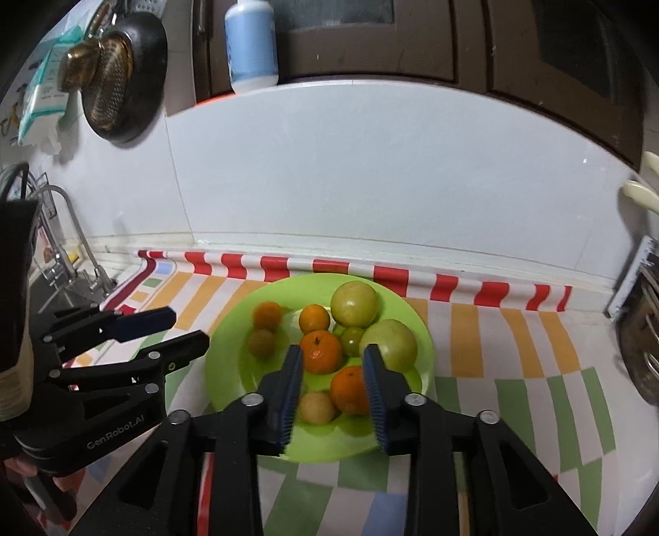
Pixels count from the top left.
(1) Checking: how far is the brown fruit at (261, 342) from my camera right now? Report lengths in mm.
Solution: ~234 millimetres.
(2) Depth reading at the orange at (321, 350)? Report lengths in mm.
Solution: ~209 millimetres.
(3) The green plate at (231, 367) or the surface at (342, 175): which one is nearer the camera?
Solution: The green plate at (231, 367).
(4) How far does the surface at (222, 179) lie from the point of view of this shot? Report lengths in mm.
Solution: ~282 millimetres.
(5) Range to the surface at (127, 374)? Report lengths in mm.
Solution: ~81 millimetres.
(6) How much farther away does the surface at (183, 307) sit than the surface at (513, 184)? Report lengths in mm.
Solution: ~91 millimetres.
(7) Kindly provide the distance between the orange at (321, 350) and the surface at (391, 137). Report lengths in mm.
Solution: ~213 millimetres.
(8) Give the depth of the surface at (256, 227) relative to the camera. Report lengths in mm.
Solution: ~319 millimetres.
